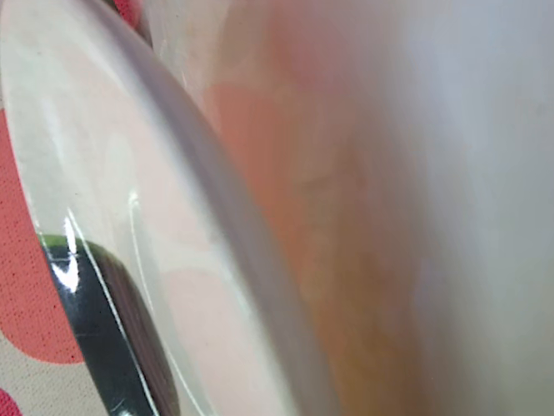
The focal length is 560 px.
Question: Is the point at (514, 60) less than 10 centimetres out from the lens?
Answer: Yes

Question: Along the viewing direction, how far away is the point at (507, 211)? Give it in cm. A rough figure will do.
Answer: 6 centimetres

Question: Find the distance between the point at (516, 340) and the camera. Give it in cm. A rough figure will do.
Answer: 6 centimetres

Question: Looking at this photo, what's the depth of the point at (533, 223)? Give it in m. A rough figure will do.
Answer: 0.05 metres

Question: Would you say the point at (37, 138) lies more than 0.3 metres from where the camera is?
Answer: No

